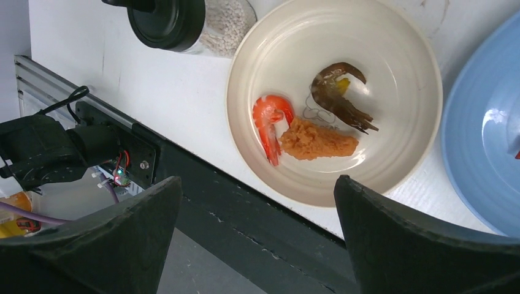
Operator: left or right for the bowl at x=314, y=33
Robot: right
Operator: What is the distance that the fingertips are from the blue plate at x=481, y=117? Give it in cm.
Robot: 18.8
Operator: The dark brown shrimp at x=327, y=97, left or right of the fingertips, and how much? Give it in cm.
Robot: 6.5 to the right
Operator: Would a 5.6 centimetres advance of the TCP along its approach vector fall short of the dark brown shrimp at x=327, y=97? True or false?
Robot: True
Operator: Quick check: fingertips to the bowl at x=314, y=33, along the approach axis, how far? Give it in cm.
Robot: 16.2
